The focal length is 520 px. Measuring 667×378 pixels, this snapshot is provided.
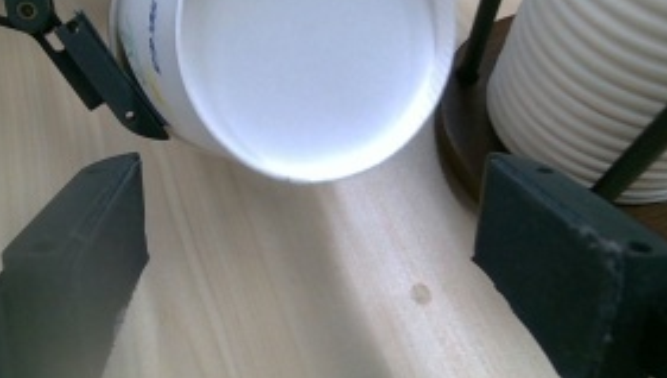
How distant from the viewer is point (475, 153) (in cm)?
18.2

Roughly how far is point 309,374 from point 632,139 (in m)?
0.110

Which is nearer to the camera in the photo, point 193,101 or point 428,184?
point 193,101

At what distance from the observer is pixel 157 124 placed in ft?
0.438

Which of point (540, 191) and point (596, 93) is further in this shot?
point (596, 93)

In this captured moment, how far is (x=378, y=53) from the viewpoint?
0.318 feet

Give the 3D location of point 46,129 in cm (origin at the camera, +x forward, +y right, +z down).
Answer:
(19.5, -11.7, -2.4)

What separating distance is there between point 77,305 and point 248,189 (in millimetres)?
125

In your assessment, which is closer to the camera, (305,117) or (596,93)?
(305,117)

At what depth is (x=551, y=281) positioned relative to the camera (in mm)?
84

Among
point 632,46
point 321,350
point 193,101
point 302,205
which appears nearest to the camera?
point 193,101

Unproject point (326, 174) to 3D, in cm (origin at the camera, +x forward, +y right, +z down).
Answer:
(9.5, -0.2, -0.3)

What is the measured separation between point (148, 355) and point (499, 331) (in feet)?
0.353

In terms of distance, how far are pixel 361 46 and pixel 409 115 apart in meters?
0.016

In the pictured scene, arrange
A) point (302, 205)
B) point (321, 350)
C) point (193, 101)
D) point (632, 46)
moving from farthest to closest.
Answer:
point (302, 205)
point (321, 350)
point (632, 46)
point (193, 101)

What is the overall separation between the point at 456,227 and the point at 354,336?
0.051m

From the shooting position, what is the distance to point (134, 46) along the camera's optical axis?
0.116 metres

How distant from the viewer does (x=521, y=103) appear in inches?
6.56

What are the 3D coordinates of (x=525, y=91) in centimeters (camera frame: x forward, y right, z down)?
(16.3, 5.7, -3.0)

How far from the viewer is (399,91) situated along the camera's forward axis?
10.0 centimetres

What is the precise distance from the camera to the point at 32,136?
194 mm

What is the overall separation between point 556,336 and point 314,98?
5.4 centimetres

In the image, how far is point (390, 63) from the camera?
98 millimetres
